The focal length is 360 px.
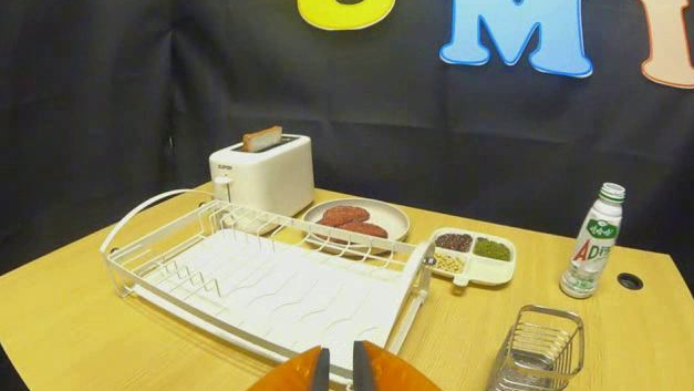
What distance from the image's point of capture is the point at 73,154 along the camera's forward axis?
29.42 inches

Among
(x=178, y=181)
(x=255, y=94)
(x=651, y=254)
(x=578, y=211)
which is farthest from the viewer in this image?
(x=178, y=181)

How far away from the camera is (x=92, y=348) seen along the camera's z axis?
33.5cm

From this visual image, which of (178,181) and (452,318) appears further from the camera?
(178,181)

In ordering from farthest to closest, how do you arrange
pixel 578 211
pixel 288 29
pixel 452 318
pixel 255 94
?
pixel 255 94 > pixel 288 29 > pixel 578 211 > pixel 452 318

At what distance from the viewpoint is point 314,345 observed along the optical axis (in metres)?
0.382

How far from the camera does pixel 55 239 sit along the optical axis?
72.7 cm

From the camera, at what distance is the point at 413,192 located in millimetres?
866

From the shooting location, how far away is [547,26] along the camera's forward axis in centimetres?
62.3

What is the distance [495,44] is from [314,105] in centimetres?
47.0

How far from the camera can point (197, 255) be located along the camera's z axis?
56.3 centimetres

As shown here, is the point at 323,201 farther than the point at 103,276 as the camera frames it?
Yes

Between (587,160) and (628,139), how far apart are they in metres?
0.121

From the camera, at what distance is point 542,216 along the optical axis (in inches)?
29.79

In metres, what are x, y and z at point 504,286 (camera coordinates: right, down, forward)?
(0.244, 0.160, 0.509)

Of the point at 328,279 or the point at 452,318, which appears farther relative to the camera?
the point at 328,279

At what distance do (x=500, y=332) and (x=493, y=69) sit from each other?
614 mm

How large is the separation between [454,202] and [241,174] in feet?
1.630

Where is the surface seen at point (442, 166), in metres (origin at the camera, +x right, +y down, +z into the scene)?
(0.221, -0.077, 0.821)

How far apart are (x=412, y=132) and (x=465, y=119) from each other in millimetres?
129

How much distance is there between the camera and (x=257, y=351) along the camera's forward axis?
1.194 ft

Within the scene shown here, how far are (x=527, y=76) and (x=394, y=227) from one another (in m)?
0.476

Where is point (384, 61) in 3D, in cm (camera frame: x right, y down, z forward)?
(8.8, -36.0, 79.3)
